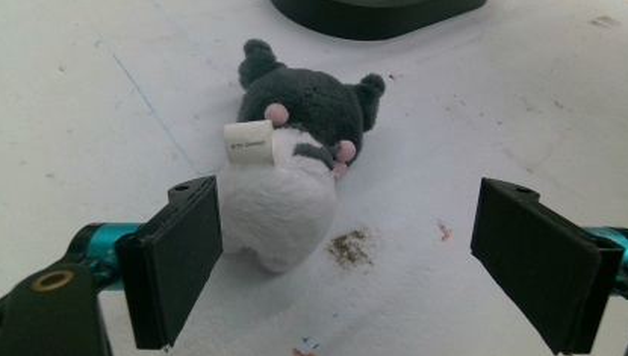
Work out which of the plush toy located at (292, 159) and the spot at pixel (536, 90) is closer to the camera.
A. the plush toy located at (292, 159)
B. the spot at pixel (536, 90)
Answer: A. the plush toy located at (292, 159)
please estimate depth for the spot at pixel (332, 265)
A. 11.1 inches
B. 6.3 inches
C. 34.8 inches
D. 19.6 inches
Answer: B. 6.3 inches
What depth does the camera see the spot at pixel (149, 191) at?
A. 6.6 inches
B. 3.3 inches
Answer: A. 6.6 inches
